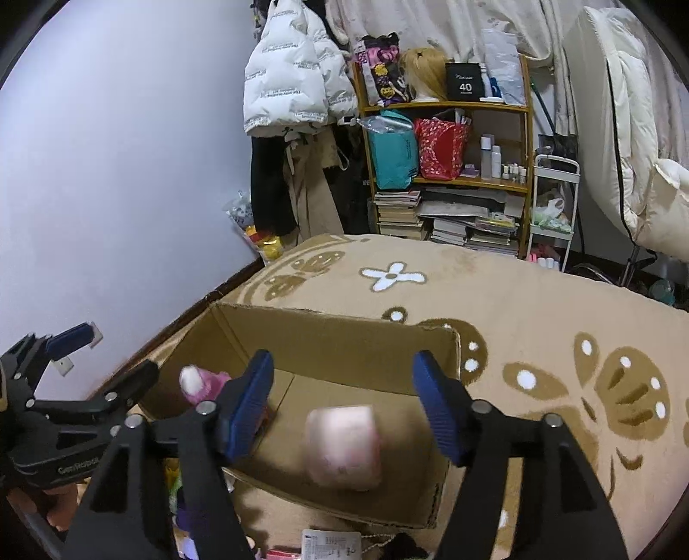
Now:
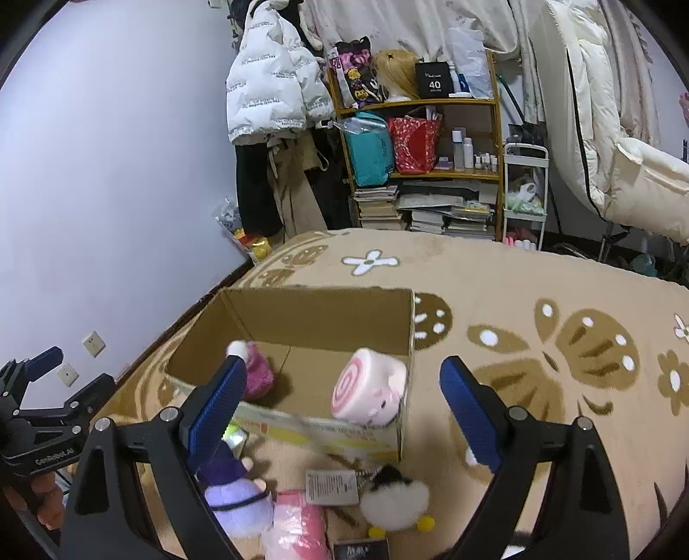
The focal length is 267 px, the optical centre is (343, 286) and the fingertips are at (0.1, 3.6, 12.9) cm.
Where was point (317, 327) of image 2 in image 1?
[328, 358]
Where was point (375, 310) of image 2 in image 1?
[405, 348]
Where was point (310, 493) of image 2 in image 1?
[306, 554]
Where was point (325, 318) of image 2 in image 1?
[339, 350]
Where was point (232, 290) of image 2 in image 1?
[227, 304]
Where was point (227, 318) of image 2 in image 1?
[220, 336]
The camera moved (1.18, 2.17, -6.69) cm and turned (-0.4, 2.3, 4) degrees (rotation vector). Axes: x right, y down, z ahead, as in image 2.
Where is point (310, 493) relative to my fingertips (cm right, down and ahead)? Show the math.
Same point in image 1: (306, 554)
Lens distortion: too large to triangulate
Depth by eye: about 19.3 cm
Right of the camera: about -3.1 cm
Down from the camera: about 19.4 cm
Offset = (right, down, depth) - fingertips = (-3.1, 19.4, 19.3) - (0.1, 3.6, 12.9) = (-3.2, 15.8, 6.4) cm
Would closing now pinch that exact spot? no
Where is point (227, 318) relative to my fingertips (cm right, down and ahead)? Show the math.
Same point in image 1: (220, 336)
Lens distortion: too large to triangulate
Depth by eye: about 33.4 cm
Right of the camera: about -15.8 cm
Down from the camera: about 4.4 cm
Offset = (right, down, depth) - fingertips = (-15.8, 4.4, 33.4) - (0.1, 3.6, 12.9) = (-15.9, 0.8, 20.5) cm
Would closing now pinch that exact spot? no
